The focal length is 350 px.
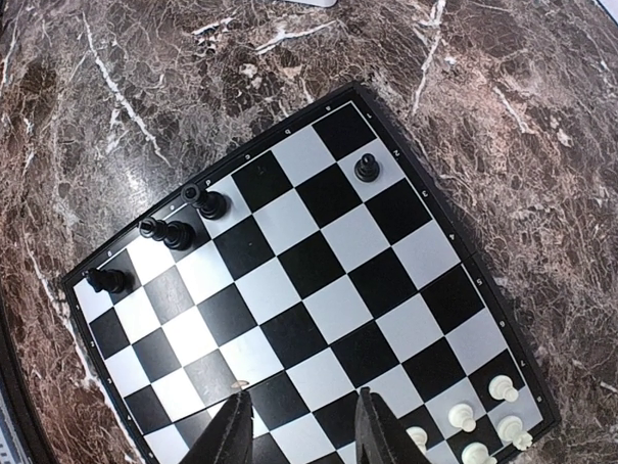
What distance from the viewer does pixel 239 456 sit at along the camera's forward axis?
0.255ft

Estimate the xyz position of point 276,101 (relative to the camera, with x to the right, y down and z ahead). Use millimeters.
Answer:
(-24, -98, 250)

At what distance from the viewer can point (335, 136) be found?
22.2 centimetres

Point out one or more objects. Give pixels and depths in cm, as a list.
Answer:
- board (303, 263): 21.3 cm

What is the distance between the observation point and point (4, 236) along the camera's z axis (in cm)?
27.4

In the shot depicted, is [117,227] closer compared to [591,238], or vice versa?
[591,238]

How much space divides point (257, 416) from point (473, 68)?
0.295 m

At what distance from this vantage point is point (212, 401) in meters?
0.207

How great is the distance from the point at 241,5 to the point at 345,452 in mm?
365

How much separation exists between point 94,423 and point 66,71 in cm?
35.8

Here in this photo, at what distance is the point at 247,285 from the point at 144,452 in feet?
0.517

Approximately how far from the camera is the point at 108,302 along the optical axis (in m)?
0.227

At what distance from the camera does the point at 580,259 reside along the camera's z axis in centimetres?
20.3

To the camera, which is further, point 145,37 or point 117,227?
point 145,37

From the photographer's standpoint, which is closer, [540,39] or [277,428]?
[277,428]

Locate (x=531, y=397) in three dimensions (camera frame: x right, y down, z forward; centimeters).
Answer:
(14.7, 10.8, 18.1)

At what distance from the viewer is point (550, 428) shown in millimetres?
175

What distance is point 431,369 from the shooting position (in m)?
0.194
